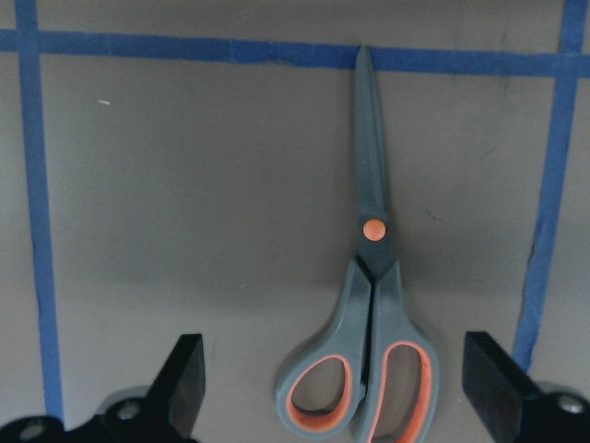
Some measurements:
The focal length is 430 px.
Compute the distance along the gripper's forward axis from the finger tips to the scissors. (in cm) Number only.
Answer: 5
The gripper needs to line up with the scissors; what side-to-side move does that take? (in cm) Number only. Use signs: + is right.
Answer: 2
